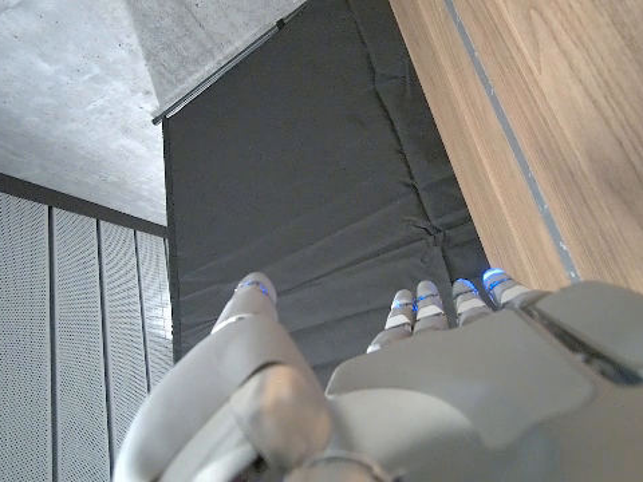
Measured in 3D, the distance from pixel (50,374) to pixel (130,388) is 335 millimeters.
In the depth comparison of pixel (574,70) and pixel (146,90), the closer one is pixel (574,70).
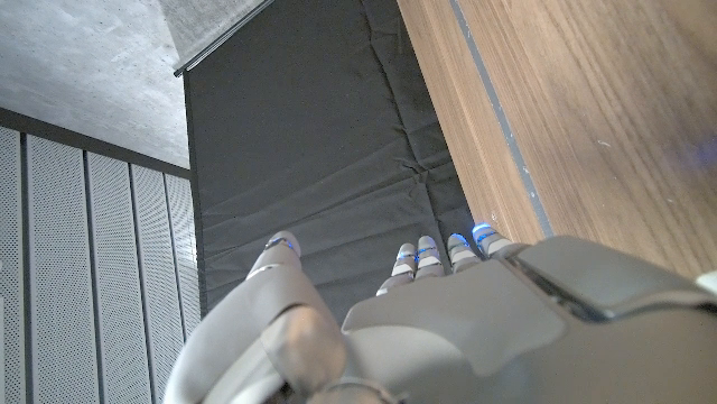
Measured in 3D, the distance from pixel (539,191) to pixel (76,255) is 1704 millimeters.
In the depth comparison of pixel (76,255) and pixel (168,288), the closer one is pixel (76,255).
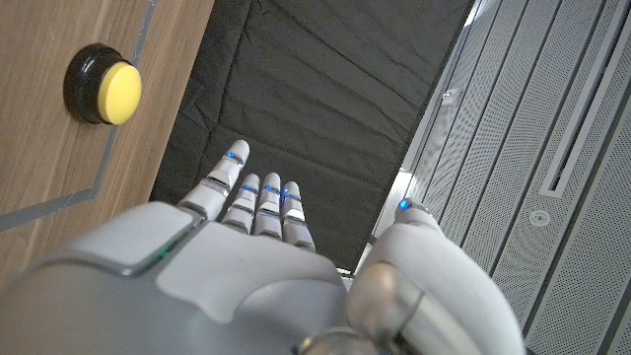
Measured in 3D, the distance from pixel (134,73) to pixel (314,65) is 601 millimeters.
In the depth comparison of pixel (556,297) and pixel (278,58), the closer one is pixel (278,58).
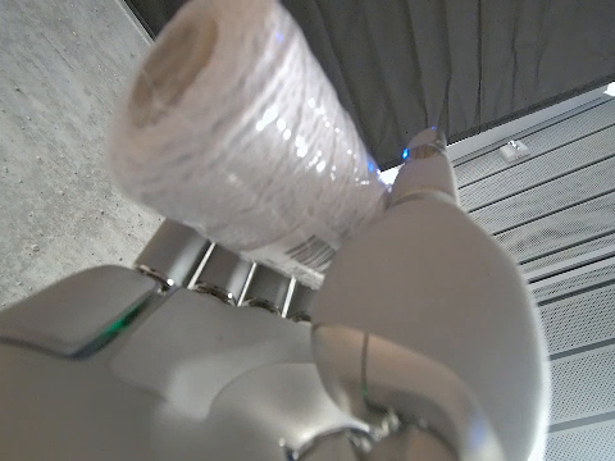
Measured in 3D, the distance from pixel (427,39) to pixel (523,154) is 1399 millimeters.
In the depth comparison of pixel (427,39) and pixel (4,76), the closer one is pixel (4,76).
